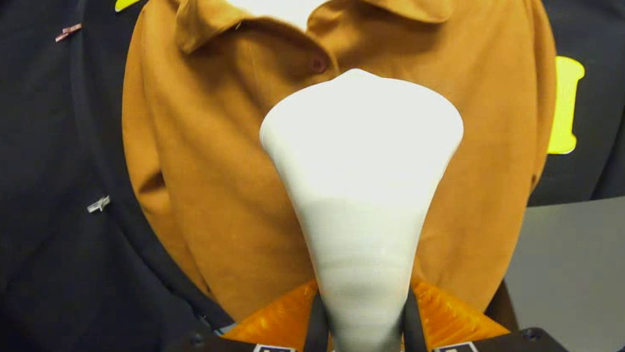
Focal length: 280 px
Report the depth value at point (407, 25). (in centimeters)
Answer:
About 14.6 cm.
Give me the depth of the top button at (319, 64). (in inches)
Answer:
About 6.6 in.
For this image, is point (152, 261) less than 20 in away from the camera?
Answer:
No.
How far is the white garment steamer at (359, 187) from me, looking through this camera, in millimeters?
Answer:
About 102 mm.
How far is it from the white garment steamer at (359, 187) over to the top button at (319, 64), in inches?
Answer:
About 4.3 in.
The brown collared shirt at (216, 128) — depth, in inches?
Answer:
About 8.2 in.
